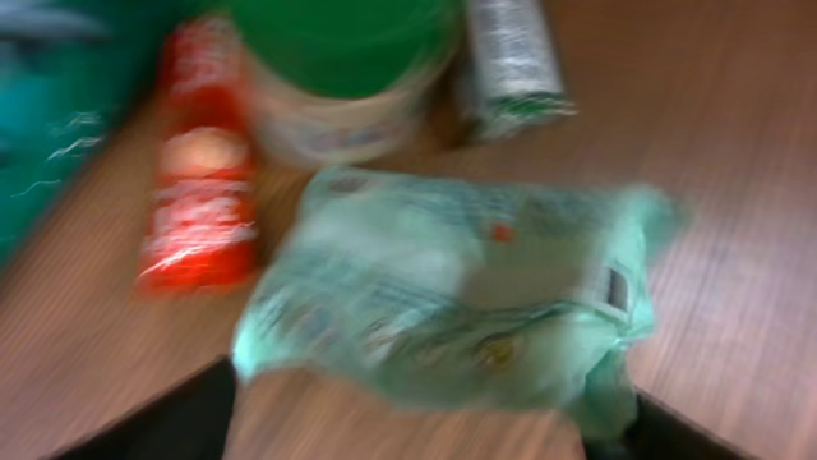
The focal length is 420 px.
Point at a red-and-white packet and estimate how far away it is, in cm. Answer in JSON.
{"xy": [199, 242], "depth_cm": 14.2}
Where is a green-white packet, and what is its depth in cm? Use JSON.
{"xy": [452, 289], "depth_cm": 15.0}
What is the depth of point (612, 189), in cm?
18.8
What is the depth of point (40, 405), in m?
0.141
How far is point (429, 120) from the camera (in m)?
0.181
